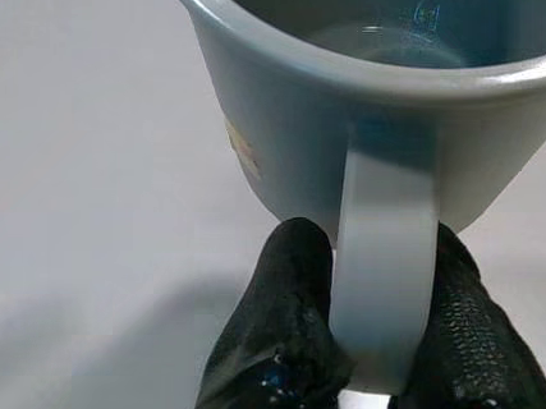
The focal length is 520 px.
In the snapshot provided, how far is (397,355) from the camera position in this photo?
62 mm

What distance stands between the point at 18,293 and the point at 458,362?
0.20 metres

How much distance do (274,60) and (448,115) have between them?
0.02 metres

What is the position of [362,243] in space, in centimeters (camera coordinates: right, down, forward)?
(1.1, 0.5, 6.3)

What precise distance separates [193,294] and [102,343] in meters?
0.04

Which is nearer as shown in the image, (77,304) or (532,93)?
(532,93)

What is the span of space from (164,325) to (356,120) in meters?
0.16

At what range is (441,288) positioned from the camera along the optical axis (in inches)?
2.59

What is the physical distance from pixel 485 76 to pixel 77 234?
203 millimetres

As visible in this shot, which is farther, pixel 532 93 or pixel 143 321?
pixel 143 321

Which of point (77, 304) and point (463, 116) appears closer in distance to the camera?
point (463, 116)

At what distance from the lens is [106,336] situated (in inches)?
7.86

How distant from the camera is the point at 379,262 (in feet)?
0.20

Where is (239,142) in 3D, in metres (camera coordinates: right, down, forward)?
(-0.007, -0.013, 0.106)

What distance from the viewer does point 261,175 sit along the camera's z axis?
111 millimetres

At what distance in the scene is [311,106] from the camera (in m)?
0.07

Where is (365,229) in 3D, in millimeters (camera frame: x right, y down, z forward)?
(12, 3, 64)

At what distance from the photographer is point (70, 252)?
22.3 centimetres

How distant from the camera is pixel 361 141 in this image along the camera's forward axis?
66 mm

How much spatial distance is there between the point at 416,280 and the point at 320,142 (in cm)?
2.4

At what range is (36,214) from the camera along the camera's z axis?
23.6 centimetres
